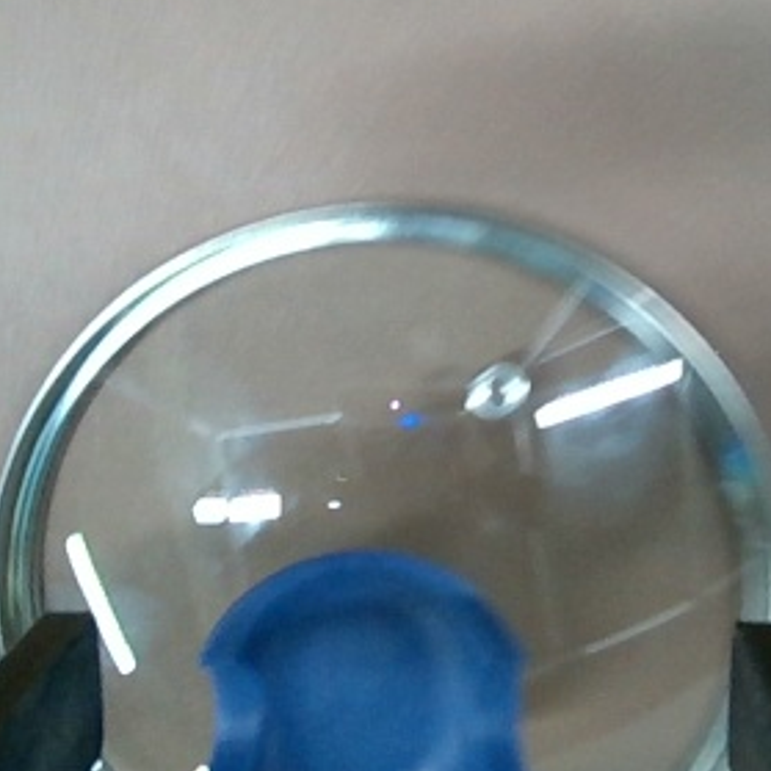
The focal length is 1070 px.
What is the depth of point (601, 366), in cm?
23.0
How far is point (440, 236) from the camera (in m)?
0.23
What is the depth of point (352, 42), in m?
0.22
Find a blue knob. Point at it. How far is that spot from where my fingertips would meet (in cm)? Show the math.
Where the fingertips would meet: at (416, 682), depth ≈ 16.4 cm
Blue knob: at (368, 711), depth ≈ 18.1 cm
Forward = object depth − fingertip depth = 18.1 − 16.4 = 1.7 cm
Right of the fingertips ≈ -0.9 cm
Down from the fingertips ≈ 1.1 cm
Distance = √(forward² + right² + down²) = √(1.7² + (-0.9)² + 1.1²) = 2.2 cm
